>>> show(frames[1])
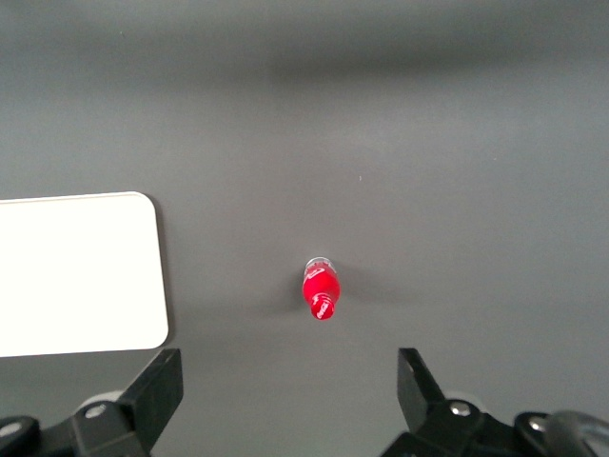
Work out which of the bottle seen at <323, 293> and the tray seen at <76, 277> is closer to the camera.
the bottle
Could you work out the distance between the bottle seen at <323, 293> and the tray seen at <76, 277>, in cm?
43.1 centimeters
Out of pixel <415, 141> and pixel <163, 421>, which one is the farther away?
pixel <415, 141>
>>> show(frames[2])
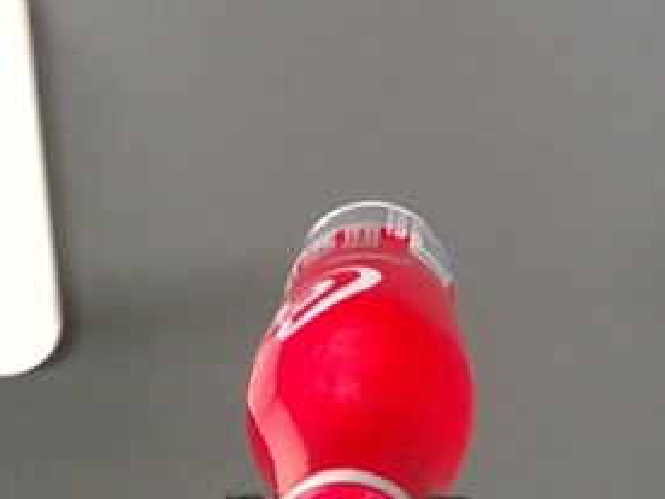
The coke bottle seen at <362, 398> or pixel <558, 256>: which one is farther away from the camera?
pixel <558, 256>
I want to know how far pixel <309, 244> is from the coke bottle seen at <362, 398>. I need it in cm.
8.1 centimeters
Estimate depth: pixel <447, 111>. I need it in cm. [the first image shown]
57.4 centimeters
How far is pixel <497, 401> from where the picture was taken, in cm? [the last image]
59.0 centimeters
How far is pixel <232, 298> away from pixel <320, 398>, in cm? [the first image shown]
22.8 centimeters
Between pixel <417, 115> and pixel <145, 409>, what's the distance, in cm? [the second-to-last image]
56.3 centimeters
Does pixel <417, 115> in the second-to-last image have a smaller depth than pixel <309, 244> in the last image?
no
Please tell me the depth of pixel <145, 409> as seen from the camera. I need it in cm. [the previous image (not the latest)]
11.5 centimeters
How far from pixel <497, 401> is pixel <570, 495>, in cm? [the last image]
8.2 centimeters
